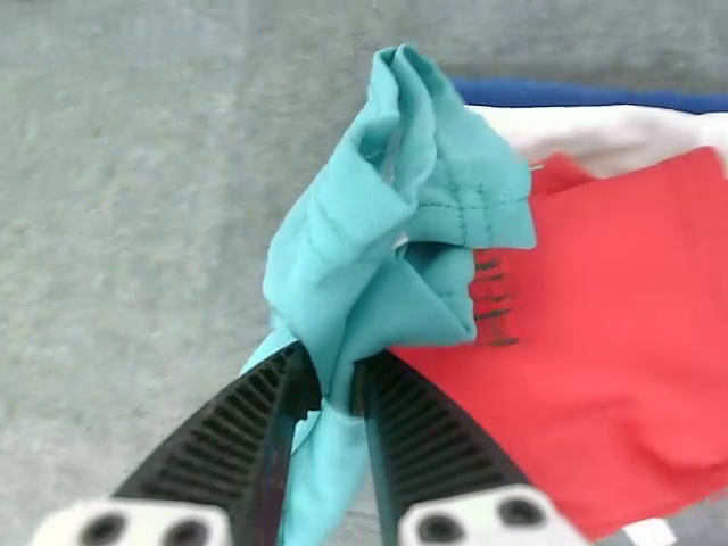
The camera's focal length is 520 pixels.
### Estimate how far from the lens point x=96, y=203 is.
Approximately 328 mm.

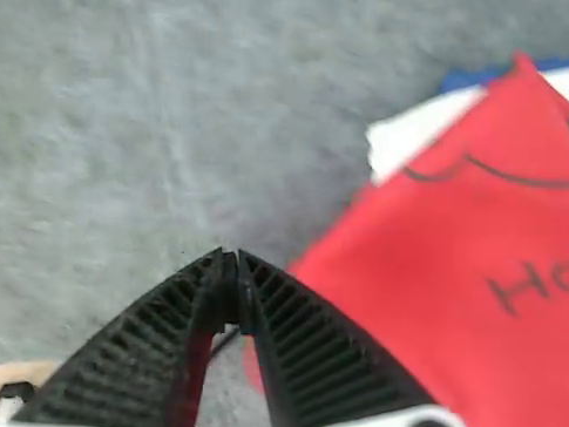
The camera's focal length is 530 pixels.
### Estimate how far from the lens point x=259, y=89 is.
Approximately 219 mm.

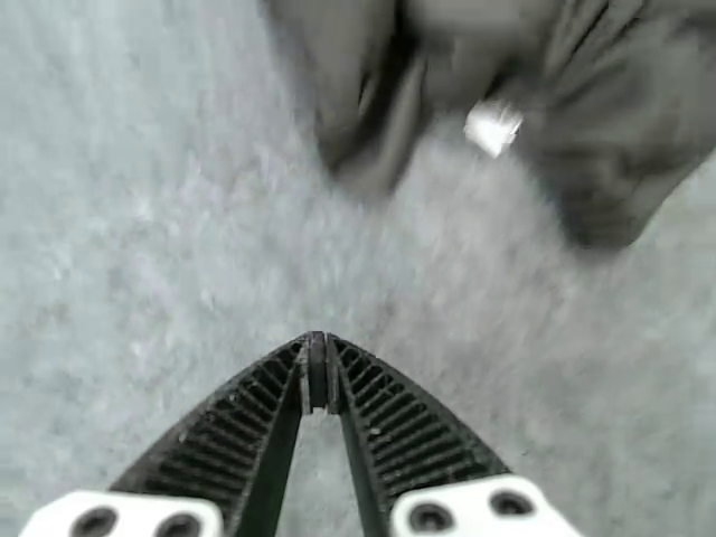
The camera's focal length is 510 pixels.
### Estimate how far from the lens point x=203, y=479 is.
Approximately 86 mm.

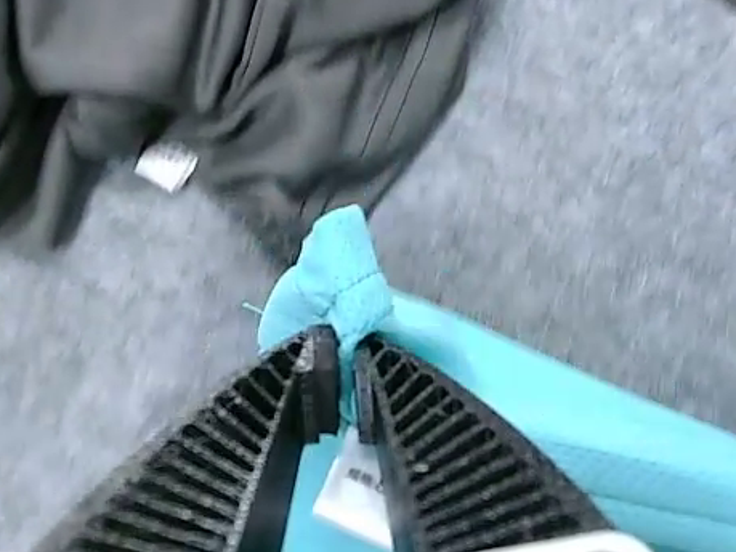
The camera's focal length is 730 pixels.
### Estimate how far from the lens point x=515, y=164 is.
Approximately 221 mm.

